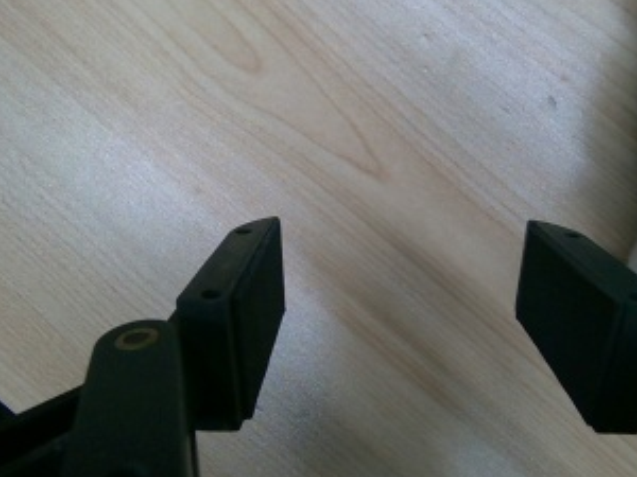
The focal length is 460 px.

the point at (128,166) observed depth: 147 millimetres
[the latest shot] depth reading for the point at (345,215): 138 millimetres
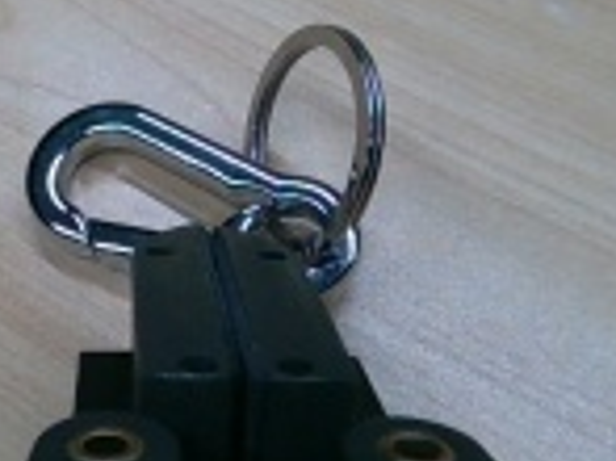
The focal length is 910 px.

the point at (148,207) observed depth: 130 millimetres
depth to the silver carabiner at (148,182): 132 millimetres
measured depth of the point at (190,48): 145 millimetres
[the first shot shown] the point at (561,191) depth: 128 millimetres
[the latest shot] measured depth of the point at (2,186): 130 millimetres
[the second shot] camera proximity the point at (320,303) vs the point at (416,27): the point at (320,303)
